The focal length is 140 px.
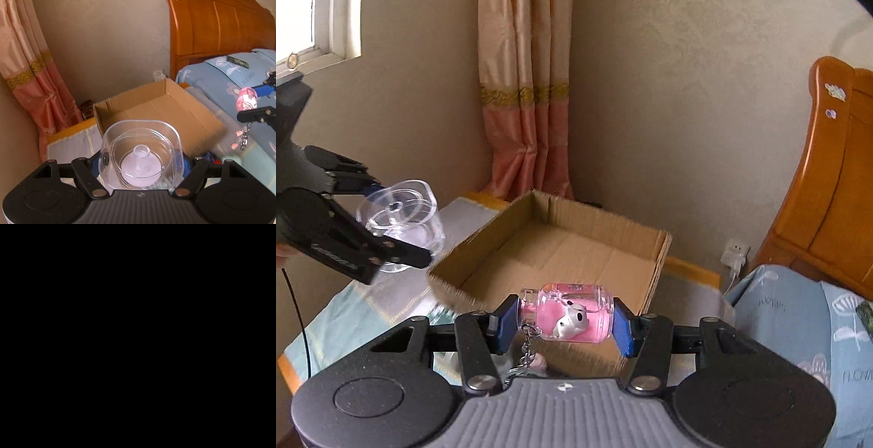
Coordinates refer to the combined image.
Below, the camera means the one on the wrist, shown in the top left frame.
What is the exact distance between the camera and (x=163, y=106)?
1.447 feet

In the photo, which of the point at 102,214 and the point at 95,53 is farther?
the point at 95,53

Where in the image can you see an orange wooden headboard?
[218, 22]

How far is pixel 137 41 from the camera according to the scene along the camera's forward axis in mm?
843

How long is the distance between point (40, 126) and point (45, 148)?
0.116 m

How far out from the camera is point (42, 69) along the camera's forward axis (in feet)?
1.622

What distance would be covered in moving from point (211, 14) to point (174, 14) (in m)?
0.312

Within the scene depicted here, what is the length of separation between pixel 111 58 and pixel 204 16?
675mm

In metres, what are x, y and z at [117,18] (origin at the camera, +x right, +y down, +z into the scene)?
(-0.127, -0.559, 0.702)

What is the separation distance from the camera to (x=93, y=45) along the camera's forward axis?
30.06 inches

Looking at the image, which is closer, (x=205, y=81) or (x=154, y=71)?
(x=205, y=81)

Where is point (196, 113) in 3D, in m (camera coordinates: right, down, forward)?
(0.160, 0.005, 0.368)

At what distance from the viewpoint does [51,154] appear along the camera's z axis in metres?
0.355

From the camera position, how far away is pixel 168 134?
0.150 metres

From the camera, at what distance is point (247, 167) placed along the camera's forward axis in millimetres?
263

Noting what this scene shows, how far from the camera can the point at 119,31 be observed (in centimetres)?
76.4

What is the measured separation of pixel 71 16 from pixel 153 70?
68.7 cm

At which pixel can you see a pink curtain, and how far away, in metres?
(28,66), 0.398 metres

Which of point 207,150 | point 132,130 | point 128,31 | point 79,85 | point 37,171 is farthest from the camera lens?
point 79,85

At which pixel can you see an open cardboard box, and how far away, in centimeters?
(161, 111), 42.2 centimeters
